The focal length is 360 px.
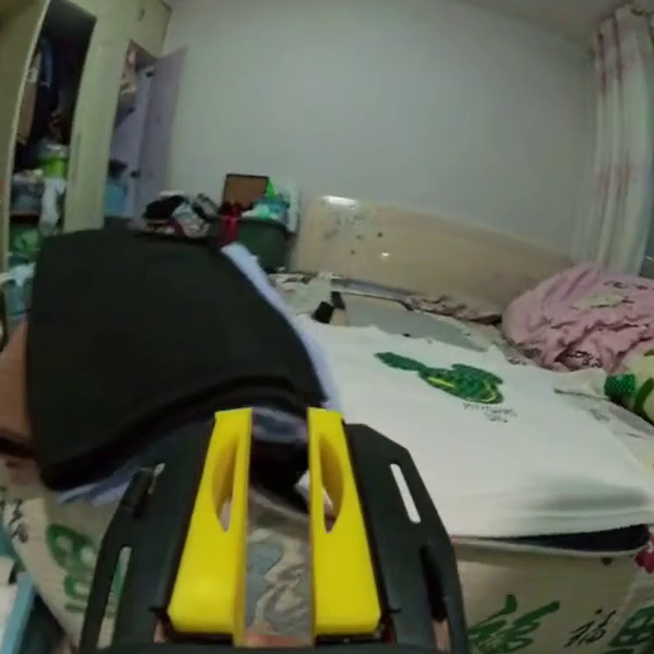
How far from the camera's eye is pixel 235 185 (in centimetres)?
307.7

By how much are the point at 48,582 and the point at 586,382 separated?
1622 millimetres

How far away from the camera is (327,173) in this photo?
3.062 m

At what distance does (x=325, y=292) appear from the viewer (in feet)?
7.838

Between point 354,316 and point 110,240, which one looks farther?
point 354,316

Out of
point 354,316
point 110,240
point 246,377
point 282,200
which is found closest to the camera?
point 246,377

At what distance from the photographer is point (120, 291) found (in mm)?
346

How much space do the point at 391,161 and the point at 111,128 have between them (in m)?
2.442

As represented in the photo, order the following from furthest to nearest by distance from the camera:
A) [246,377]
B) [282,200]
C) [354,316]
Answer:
[282,200], [354,316], [246,377]

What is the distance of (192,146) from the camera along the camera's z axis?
3.104 metres

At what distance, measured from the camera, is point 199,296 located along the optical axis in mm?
376

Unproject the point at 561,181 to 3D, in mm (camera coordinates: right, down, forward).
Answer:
(2120, -1401, 2801)

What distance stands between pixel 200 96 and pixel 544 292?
10.952 ft

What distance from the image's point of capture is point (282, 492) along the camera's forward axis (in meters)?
0.319

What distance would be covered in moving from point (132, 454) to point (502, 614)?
0.446 metres

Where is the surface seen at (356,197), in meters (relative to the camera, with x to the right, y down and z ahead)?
(0.268, -1.128, 3.065)

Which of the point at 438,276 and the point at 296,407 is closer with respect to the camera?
the point at 296,407

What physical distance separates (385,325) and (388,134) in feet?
7.420

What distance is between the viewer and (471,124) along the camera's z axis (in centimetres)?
284.0

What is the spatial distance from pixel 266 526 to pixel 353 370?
1.481ft

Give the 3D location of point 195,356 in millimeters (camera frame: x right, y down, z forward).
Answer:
(-107, 21, 276)

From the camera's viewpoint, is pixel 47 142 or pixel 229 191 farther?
pixel 229 191

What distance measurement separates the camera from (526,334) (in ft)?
5.458
